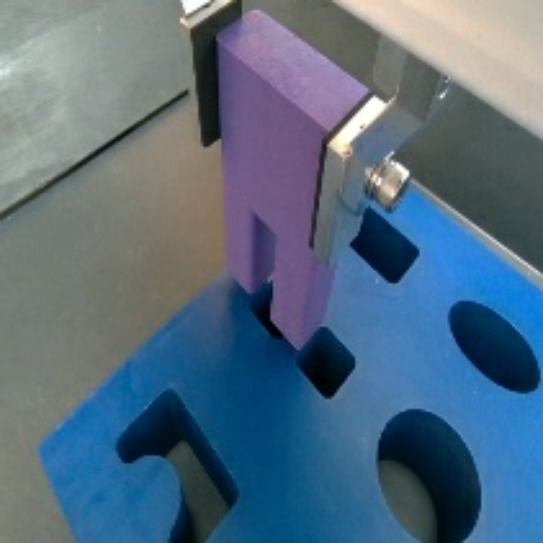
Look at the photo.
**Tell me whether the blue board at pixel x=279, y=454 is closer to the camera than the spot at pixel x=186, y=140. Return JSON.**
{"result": true}

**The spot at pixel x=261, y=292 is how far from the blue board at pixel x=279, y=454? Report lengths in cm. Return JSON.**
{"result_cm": 6.5}

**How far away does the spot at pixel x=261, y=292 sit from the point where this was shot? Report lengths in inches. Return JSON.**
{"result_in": 8.5}

